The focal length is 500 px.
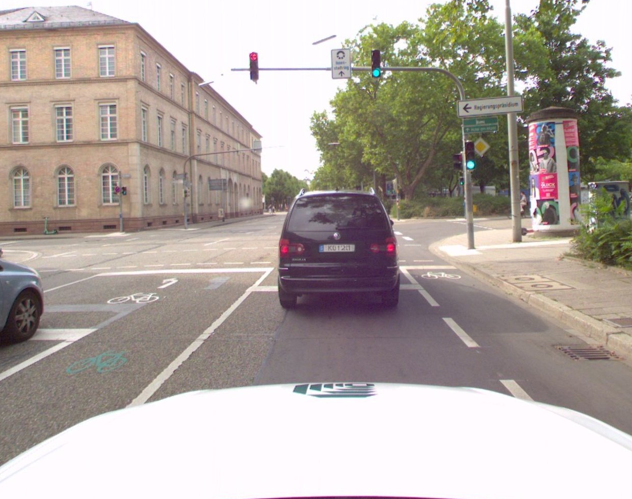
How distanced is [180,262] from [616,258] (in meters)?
10.1

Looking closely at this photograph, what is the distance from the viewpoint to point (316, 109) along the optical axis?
58.3m

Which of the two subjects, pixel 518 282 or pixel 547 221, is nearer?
pixel 518 282

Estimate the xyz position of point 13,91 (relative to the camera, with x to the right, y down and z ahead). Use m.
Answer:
(-20.07, -10.39, 32.47)

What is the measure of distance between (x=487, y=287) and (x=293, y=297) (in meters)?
3.73

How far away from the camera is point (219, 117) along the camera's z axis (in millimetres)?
54824

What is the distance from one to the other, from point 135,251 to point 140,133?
1804 centimetres

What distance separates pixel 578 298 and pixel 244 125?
66.4m

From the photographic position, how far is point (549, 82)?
3361cm

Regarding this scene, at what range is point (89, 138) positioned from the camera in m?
32.6

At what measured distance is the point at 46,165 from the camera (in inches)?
1293

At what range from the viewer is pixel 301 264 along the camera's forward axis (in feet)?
22.0

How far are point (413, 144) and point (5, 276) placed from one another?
34.5m

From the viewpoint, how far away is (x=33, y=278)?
6.07 meters

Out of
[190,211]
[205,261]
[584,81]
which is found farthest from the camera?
[190,211]

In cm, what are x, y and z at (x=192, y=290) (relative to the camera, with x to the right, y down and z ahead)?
(-218, 70, 901)

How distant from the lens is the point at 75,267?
1377 cm

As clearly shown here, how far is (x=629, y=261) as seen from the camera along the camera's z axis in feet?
27.5

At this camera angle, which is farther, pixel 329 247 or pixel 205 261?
pixel 205 261

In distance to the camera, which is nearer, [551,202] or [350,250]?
[350,250]

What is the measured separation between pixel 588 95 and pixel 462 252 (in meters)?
26.2

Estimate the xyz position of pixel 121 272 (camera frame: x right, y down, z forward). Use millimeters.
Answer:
(-4663, 488, 12161)

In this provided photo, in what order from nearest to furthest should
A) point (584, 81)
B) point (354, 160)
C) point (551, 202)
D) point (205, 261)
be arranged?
1. point (205, 261)
2. point (551, 202)
3. point (584, 81)
4. point (354, 160)
